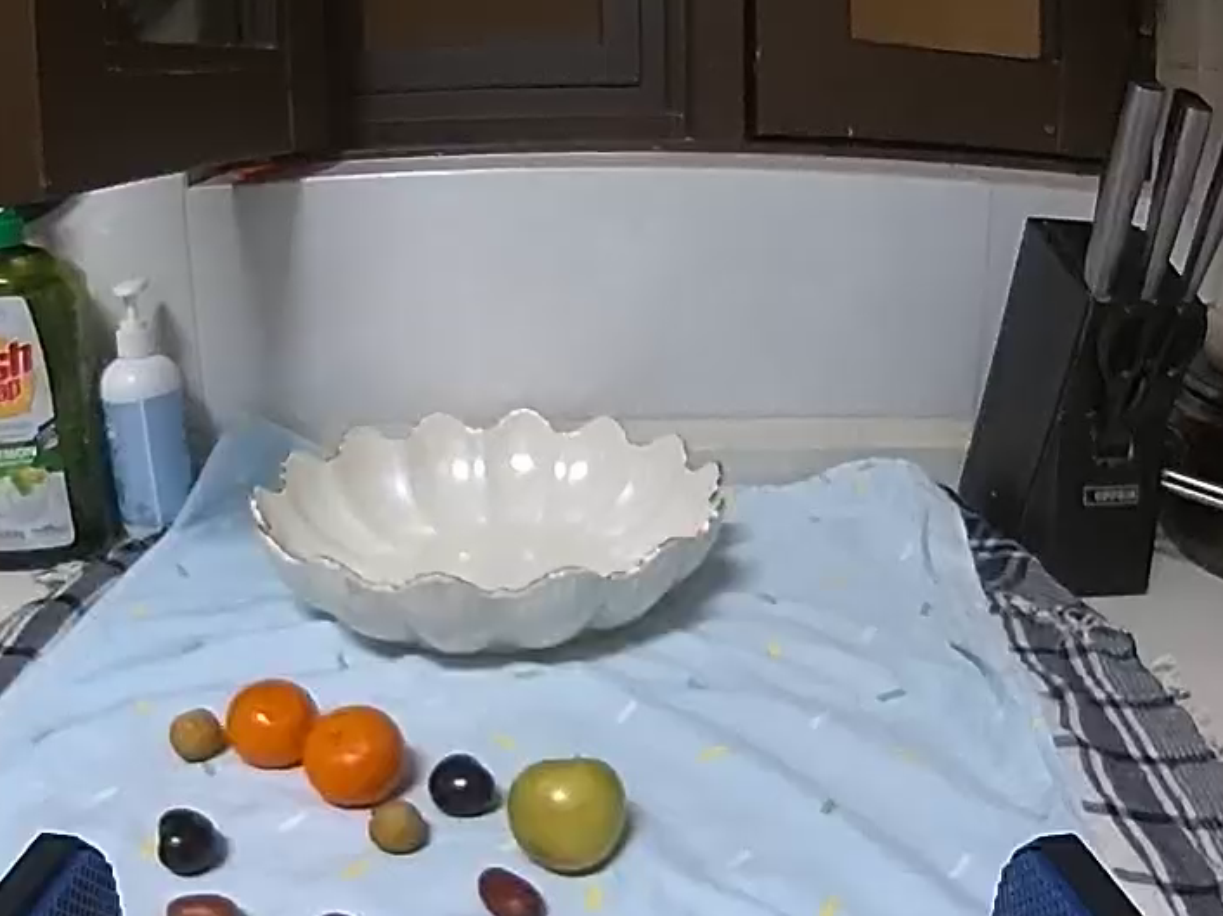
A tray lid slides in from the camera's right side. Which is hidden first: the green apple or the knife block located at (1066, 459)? the knife block
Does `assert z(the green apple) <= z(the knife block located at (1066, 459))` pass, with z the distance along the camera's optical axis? yes
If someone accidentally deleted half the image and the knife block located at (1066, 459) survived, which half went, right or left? left
